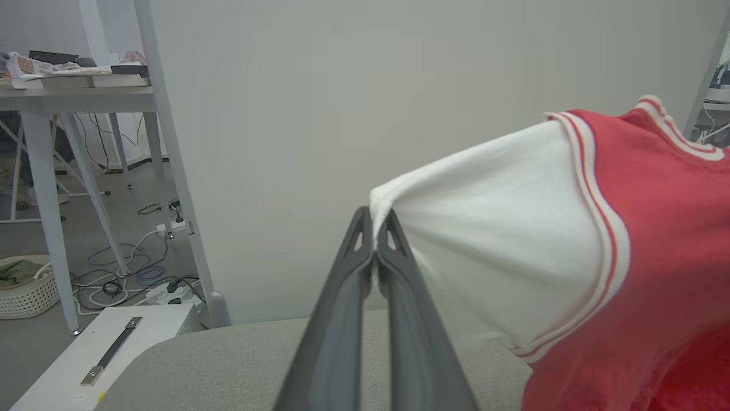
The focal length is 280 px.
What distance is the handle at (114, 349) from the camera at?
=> 66.2 cm
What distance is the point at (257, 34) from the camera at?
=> 50.1 cm
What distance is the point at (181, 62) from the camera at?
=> 51.2 cm
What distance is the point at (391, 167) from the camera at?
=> 61.5 cm
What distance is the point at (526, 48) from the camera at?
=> 53.0 cm
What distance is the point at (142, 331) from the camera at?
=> 71.4 cm
